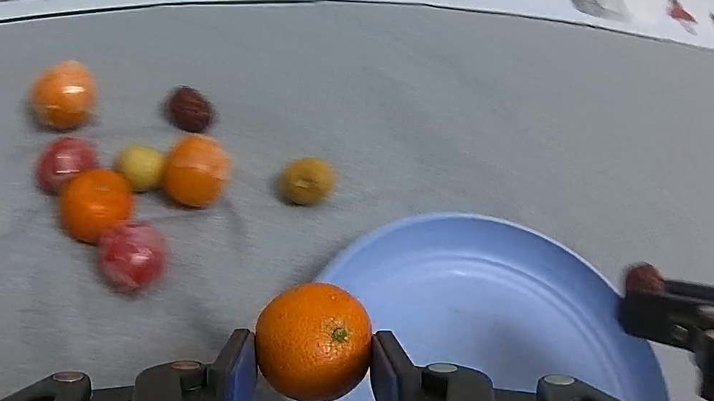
If the bare orange seen at column 197, row 169 gets towed away from the middle of the image, which side goes last, left or right? right
If the camera had to face away from the blue plate seen at column 466, row 289, which way would it rotate, left or right? left
